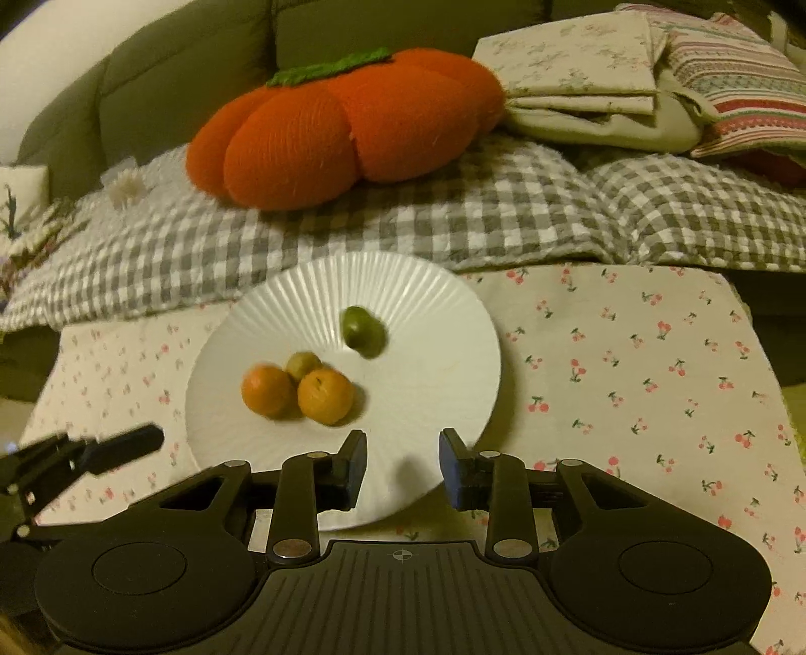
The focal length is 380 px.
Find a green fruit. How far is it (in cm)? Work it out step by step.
Pixel: (361, 327)
Opposite edges: (340, 315), (383, 347)
Size in the image = √((383 - 340)² + (347 - 315)²) = 54 px
Physical size ≈ 4.0 cm
Depth = focal length × physical size / size in the image = 380 × 4.0 / 54 = 28.1 cm
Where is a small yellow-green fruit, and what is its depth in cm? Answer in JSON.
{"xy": [303, 364], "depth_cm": 25.5}
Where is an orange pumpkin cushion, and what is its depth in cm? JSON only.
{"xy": [343, 131], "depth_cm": 27.2}
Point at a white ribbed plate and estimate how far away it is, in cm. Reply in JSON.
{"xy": [444, 373], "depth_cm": 23.7}
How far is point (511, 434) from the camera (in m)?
0.226
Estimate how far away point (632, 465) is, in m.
0.195
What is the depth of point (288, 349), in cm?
28.0
